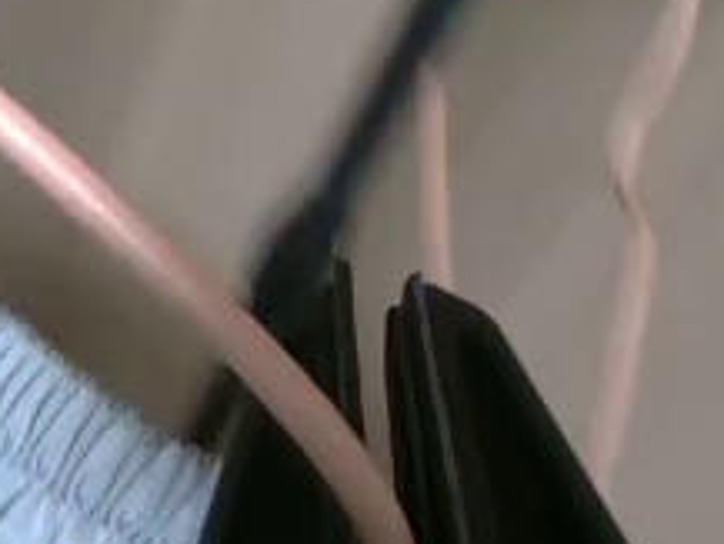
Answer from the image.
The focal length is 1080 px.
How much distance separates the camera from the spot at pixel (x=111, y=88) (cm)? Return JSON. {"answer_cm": 67.3}
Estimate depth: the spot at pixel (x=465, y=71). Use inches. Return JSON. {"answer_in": 25.0}
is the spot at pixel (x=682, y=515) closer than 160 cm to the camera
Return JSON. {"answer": true}
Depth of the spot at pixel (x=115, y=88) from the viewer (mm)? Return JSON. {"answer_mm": 672}
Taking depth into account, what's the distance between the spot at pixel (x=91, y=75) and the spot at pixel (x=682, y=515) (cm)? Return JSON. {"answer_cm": 61.9}
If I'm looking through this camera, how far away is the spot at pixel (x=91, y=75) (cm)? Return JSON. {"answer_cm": 66.9}
